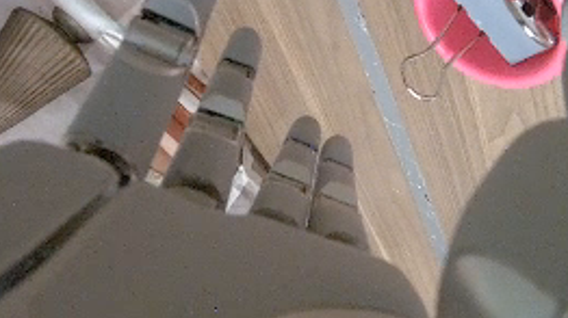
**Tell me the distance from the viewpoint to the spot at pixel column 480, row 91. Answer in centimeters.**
28.1 centimetres

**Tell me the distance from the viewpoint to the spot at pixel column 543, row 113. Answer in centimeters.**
26.1 centimetres

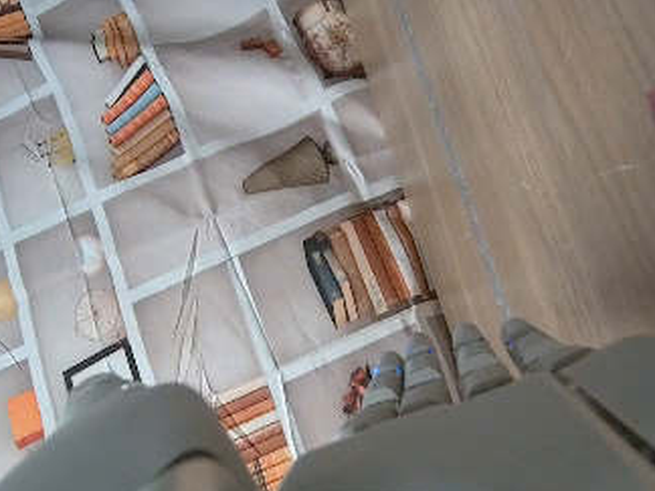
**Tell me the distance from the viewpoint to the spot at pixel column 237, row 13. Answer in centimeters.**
75.0 centimetres

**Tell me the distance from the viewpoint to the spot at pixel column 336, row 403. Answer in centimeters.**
54.3 centimetres

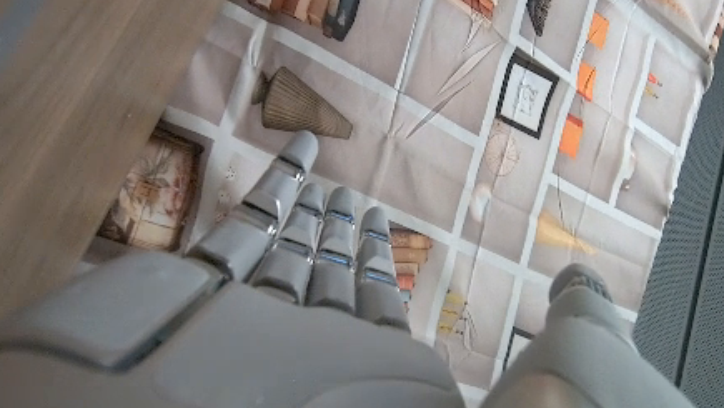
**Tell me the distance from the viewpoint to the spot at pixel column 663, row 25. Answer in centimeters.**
70.3 centimetres

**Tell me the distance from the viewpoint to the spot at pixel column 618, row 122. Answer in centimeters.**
67.0 centimetres

